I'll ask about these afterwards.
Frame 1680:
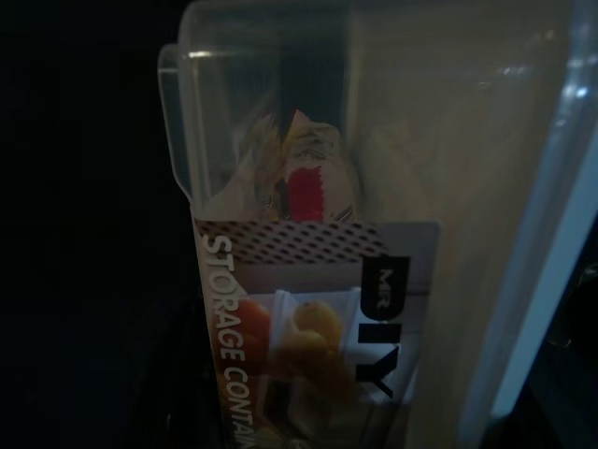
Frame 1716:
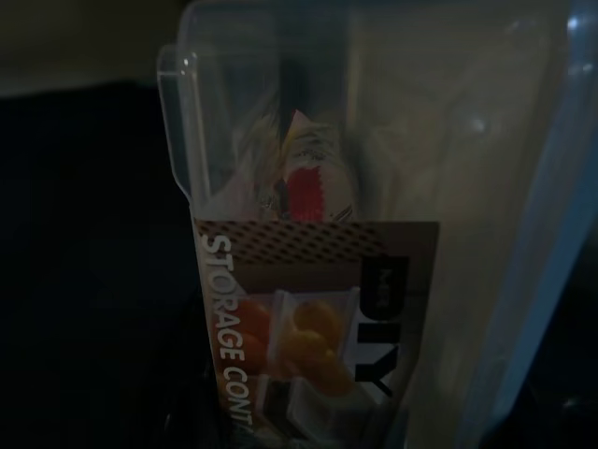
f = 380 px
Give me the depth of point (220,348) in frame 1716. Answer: 0.066 m
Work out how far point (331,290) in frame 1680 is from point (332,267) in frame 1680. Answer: 0.004 m
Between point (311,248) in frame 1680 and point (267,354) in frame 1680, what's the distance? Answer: 0.020 m
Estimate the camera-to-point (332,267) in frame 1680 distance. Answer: 0.063 m
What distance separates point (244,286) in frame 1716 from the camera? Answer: 0.064 m
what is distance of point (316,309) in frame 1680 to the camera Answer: 0.064 m
